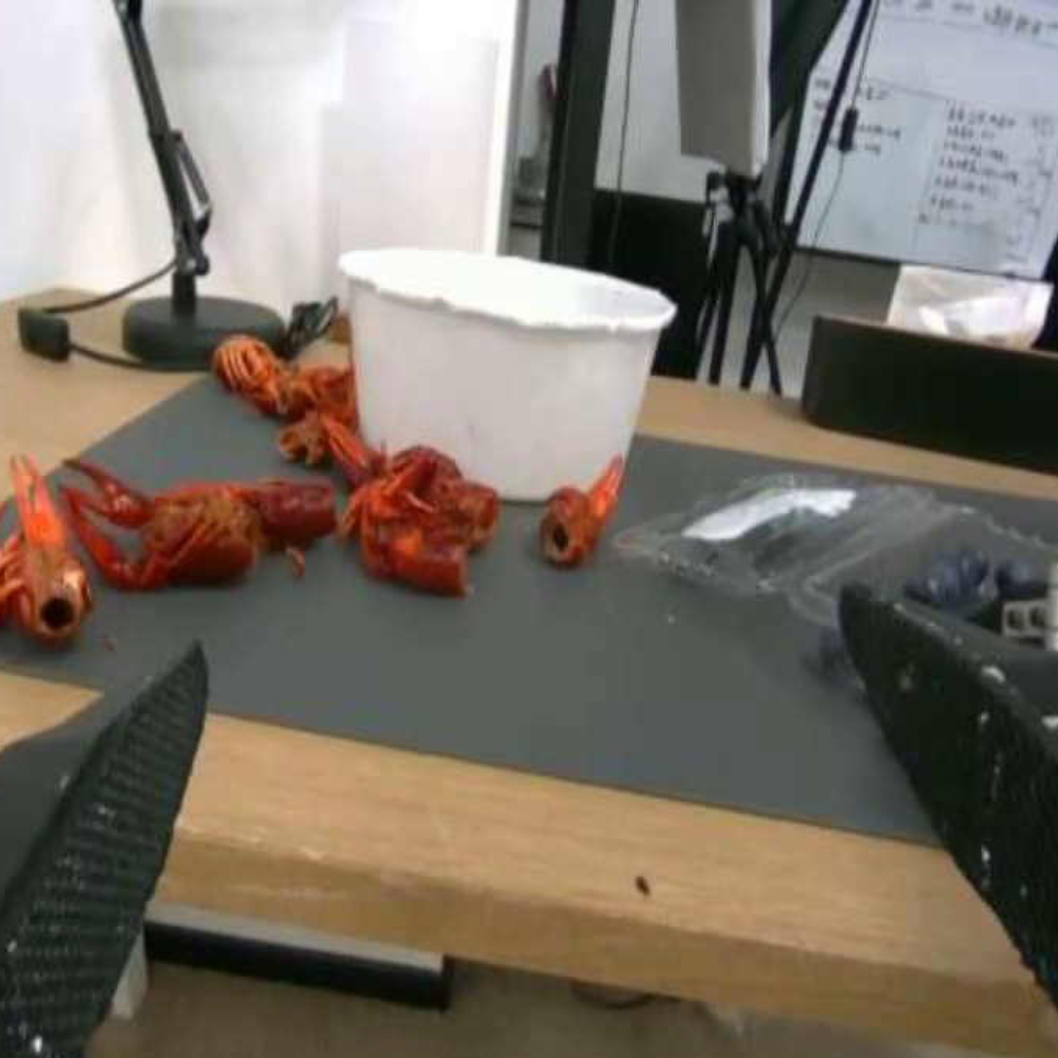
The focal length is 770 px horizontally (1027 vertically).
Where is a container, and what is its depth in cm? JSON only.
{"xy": [511, 365], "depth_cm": 42.9}
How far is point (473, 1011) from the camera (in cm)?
115.9
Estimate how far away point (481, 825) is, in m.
0.244
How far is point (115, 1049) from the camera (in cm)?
106.6
